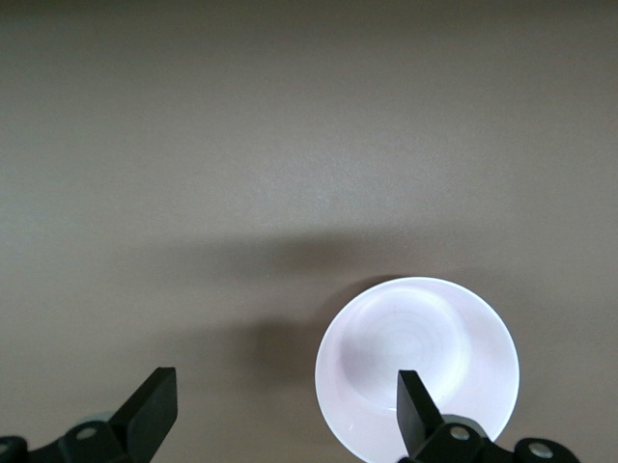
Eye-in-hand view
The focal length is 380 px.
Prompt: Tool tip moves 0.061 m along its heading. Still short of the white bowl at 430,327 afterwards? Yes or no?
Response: Yes.

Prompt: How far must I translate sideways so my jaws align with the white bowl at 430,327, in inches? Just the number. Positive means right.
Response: +3.7

